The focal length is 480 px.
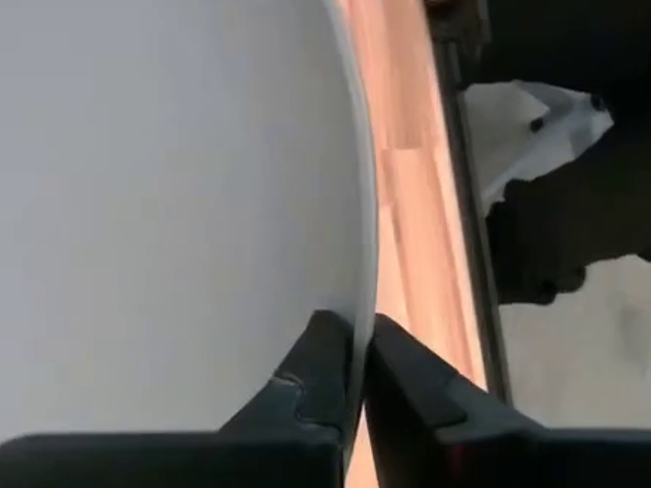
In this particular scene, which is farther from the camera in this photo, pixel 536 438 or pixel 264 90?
pixel 264 90

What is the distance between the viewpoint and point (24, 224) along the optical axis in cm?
14.4

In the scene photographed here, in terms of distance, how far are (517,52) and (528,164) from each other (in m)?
0.63

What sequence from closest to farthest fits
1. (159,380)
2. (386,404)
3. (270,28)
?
(386,404) → (270,28) → (159,380)

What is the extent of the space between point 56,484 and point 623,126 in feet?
2.52

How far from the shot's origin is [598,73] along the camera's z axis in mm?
679

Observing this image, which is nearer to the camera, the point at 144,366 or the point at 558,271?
the point at 144,366

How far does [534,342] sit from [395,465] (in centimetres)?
125.9

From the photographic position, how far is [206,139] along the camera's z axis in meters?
0.12

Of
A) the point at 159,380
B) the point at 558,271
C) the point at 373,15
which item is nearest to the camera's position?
the point at 159,380

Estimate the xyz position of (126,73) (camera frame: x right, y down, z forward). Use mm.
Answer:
(-54, -47, 129)

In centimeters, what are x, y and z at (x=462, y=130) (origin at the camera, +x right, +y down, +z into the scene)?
(9.9, -8.2, 35.2)

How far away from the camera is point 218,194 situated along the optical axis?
12.6 centimetres

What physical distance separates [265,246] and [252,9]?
55 millimetres

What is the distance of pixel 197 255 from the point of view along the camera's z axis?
133 millimetres

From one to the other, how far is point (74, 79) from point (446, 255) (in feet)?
0.86

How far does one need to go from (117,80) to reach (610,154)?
658mm

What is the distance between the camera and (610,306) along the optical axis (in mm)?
1291

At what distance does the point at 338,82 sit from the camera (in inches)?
3.93

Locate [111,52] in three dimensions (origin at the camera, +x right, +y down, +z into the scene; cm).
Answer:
(-5.8, -5.2, 12.9)

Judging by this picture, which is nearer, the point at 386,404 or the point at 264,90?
the point at 386,404

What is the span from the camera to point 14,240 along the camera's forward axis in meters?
0.14

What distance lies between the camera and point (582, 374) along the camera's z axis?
4.092ft
